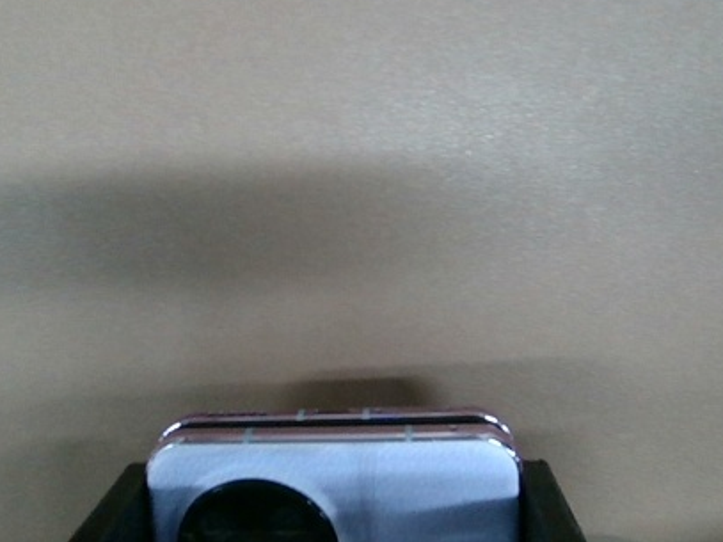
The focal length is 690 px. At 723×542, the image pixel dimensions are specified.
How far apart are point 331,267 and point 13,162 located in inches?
3.22

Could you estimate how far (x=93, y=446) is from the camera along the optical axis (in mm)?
178

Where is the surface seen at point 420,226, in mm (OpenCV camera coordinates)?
(15, -11, 170)

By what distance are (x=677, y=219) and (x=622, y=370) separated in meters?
0.04

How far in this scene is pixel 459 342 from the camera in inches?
6.83

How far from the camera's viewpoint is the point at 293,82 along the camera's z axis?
0.544 feet

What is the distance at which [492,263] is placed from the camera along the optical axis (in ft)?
0.56

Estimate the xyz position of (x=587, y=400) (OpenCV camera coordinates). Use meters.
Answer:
(0.058, 0.033, 0.175)

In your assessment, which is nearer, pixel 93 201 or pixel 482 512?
pixel 482 512

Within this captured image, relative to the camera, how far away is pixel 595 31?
16.4 cm

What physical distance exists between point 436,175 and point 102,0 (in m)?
0.09

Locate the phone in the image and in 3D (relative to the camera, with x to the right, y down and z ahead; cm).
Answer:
(334, 541), at (-0.5, 4.9, 12.9)

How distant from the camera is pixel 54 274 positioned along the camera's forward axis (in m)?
0.17

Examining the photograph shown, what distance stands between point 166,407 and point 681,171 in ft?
0.47

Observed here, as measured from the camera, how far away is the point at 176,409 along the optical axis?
6.95 inches

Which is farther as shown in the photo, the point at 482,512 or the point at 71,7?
the point at 71,7

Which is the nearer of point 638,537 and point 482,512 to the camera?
point 482,512

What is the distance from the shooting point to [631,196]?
16.9 centimetres
